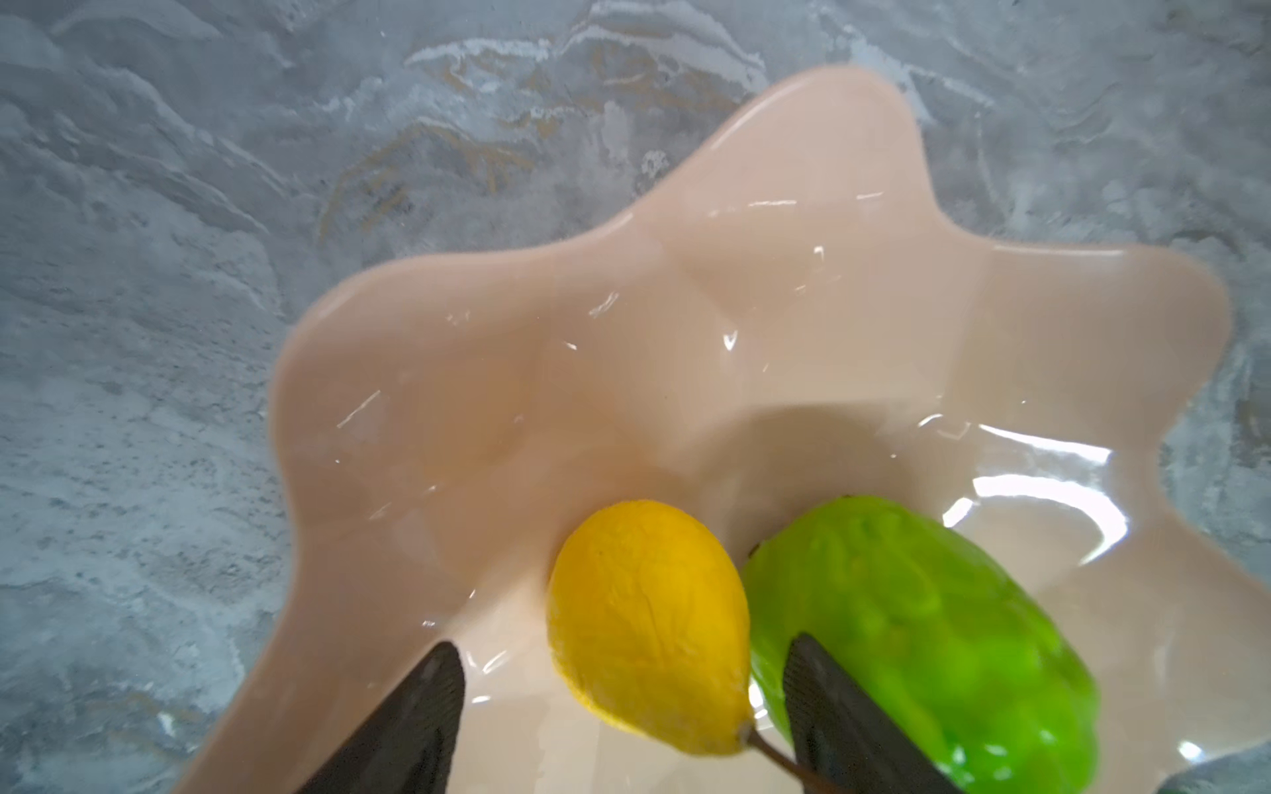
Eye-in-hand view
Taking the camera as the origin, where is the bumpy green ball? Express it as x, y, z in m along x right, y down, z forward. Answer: (0.055, 0.036, 0.099)
